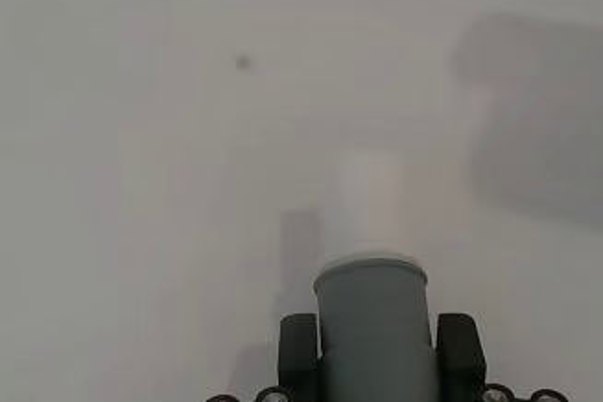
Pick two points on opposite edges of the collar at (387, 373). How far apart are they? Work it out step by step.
Actual size ≈ 2.4 cm
Edges: (323, 379), (436, 369)
Apparent size = sqrt((436 - 323)^2 + (379 - 369)^2) = 113 px
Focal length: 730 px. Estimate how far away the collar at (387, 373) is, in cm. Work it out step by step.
Depth = focal length * actual size / apparent size = 730 * 2.4 / 113 = 15.5 cm
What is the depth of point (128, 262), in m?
0.180
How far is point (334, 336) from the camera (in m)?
0.158
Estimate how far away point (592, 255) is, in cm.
17.9
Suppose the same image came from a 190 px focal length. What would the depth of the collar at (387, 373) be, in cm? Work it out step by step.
Depth = focal length * actual size / apparent size = 190 * 2.4 / 113 = 4.0 cm
